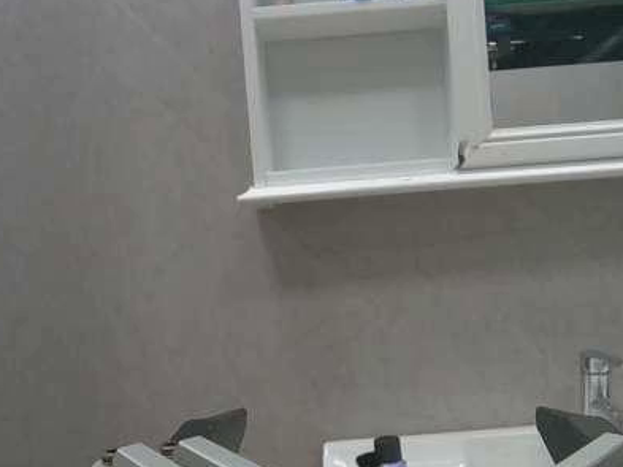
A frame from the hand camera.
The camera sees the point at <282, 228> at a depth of ninety-three centimetres.
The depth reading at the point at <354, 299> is ninety-two centimetres.
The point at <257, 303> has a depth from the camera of ninety-four centimetres.
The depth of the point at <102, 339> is ninety-six centimetres.
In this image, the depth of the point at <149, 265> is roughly ninety-five centimetres.
